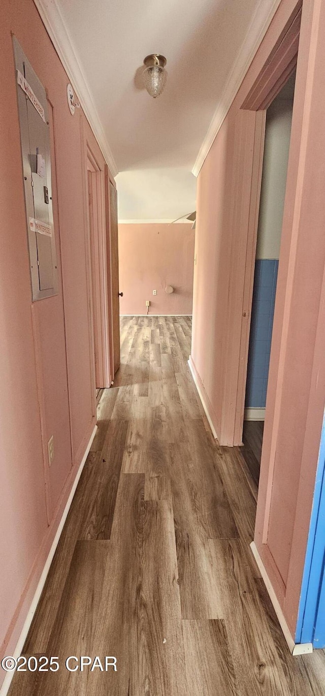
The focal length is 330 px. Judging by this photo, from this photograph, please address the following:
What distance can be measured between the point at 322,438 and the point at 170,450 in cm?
148

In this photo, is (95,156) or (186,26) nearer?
(186,26)

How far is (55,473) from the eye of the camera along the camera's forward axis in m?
1.56

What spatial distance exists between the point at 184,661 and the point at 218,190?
8.56ft

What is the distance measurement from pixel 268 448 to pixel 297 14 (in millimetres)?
1577

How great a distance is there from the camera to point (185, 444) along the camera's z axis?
2357 mm

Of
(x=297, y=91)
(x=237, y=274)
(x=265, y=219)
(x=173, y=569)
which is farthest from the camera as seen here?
(x=265, y=219)

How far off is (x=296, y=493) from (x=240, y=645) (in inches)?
21.8

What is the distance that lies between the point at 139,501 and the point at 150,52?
237 centimetres

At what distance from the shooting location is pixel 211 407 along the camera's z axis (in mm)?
2652

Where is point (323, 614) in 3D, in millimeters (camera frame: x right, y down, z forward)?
(515, 853, 1054)

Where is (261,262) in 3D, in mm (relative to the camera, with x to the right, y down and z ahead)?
(758, -653, 2525)

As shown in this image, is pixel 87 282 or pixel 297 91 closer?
pixel 297 91

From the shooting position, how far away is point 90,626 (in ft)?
3.81

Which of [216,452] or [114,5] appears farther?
[216,452]

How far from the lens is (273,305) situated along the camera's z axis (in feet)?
8.63

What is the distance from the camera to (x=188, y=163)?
11.5ft

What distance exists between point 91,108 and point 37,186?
1.39 meters

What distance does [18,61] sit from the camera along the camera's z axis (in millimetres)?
1070

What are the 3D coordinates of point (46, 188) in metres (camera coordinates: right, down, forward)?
(-0.49, -0.67, 1.38)

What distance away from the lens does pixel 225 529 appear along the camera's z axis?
1.59m

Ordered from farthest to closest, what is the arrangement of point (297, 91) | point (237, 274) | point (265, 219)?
point (265, 219)
point (237, 274)
point (297, 91)

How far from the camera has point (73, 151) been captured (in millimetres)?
1888
